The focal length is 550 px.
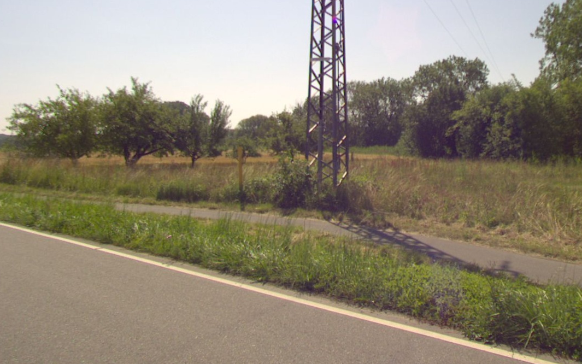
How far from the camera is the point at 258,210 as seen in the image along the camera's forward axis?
52.0ft

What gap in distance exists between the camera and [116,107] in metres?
36.4

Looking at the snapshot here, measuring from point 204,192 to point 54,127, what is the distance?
807 inches

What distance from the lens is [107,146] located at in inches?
1391

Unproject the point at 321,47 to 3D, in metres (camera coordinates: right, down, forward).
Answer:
(0.93, -3.96, 16.30)

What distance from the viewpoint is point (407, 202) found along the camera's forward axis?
45.8 feet

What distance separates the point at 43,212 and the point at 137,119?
24.3m

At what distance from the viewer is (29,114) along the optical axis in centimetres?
3529

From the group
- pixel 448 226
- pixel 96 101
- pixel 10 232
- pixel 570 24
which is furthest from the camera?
pixel 570 24

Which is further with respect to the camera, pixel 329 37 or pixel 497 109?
pixel 497 109

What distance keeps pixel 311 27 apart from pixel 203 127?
23645 millimetres

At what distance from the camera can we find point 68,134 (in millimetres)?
34655

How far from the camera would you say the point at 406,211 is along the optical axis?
45.0 ft

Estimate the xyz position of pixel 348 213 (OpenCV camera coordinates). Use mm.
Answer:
(1542, 817, 14539)

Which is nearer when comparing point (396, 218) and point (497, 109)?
point (396, 218)

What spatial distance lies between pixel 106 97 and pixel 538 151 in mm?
28939

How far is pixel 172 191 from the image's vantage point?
62.9 ft

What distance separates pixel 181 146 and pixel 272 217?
23.3 metres

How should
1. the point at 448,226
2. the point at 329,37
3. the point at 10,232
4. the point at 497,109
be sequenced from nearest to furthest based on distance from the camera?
the point at 10,232 → the point at 448,226 → the point at 329,37 → the point at 497,109

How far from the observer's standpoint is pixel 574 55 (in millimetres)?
44029

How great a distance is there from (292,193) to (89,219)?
6.84 meters

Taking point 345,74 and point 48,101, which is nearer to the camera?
point 345,74

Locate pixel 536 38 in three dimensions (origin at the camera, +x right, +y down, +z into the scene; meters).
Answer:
(26.25, -14.80, 54.69)
